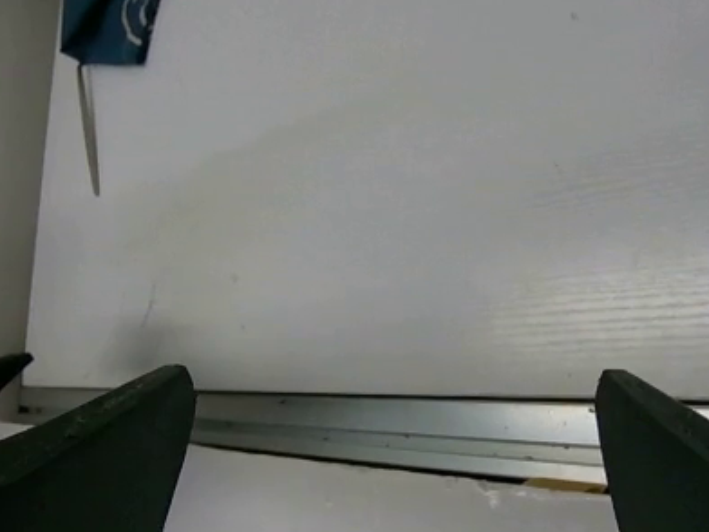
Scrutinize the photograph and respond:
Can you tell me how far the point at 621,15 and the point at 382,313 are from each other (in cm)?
21.0

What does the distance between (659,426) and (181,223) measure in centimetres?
54.6

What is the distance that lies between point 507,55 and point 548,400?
0.189m

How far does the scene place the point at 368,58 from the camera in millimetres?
471

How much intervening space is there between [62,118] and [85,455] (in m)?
0.803

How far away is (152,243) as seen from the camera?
646 mm

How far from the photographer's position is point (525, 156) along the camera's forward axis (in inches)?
14.56

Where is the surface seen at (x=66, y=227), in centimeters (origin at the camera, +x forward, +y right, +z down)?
(78.5, -30.5, -4.1)

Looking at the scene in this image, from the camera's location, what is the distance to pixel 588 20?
1.157 ft

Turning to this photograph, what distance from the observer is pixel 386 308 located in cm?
42.9

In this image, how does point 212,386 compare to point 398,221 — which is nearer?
point 398,221

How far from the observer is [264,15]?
0.566 meters

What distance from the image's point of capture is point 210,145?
598 mm

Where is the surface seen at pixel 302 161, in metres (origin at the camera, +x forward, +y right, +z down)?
(0.506, -0.035, -0.073)

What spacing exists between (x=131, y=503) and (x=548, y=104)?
0.306 meters

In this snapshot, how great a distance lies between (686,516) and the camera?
9.4 cm

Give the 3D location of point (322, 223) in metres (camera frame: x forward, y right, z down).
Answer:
(0.481, -0.020, -0.028)

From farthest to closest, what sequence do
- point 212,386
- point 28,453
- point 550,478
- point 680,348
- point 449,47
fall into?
1. point 212,386
2. point 449,47
3. point 550,478
4. point 680,348
5. point 28,453

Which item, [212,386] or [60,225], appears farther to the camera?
[60,225]

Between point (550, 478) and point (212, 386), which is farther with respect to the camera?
point (212, 386)

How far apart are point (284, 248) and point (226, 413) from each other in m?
0.133

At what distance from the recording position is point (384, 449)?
417 mm

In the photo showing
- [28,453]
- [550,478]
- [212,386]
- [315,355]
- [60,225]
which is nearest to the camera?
[28,453]
